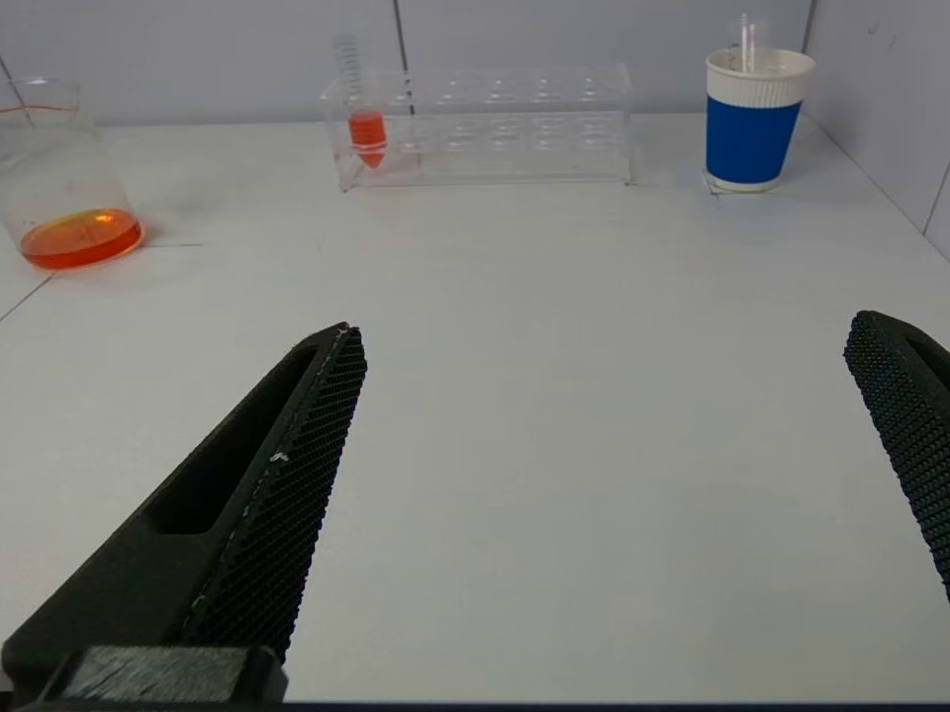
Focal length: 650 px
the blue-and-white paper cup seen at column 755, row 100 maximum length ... 10.6 cm.
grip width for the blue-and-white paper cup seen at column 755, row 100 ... 6.3 cm.
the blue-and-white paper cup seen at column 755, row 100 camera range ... 45.2 cm.
